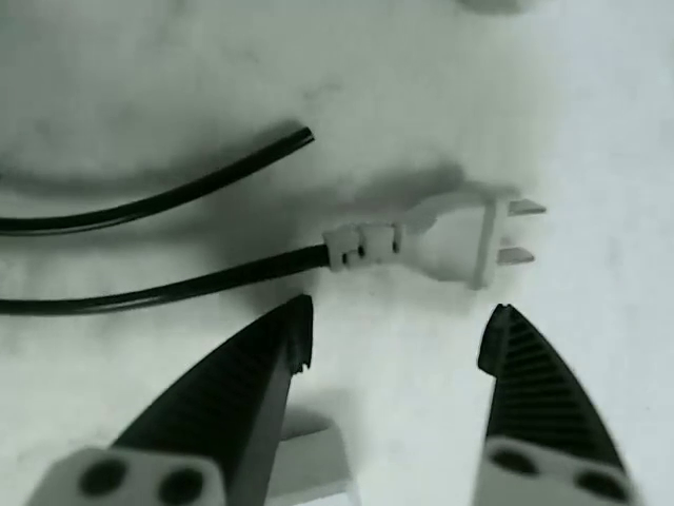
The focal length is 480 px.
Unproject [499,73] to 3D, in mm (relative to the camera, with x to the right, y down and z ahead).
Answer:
(38, -40, 110)

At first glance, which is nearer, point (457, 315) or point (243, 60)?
point (243, 60)

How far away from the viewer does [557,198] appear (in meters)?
0.126

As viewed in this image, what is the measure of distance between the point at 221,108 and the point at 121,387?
7.4cm

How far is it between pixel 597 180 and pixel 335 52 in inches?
3.05

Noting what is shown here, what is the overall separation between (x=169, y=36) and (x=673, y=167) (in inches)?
5.14

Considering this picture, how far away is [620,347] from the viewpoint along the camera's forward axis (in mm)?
151

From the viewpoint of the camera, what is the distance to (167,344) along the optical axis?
11.9cm

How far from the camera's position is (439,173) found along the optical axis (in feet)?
0.381

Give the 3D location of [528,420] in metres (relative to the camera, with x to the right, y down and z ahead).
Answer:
(0.035, 0.031, 0.085)

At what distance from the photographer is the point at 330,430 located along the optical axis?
5.44 inches

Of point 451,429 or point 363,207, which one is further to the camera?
point 451,429

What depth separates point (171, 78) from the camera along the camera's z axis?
9.7 cm

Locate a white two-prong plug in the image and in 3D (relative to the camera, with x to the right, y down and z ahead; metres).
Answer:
[453, 237], at (0.031, -0.002, 0.120)

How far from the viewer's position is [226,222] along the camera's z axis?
112 mm

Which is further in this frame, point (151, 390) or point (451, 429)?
point (451, 429)

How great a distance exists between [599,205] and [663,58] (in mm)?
38

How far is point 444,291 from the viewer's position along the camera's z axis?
0.131 m
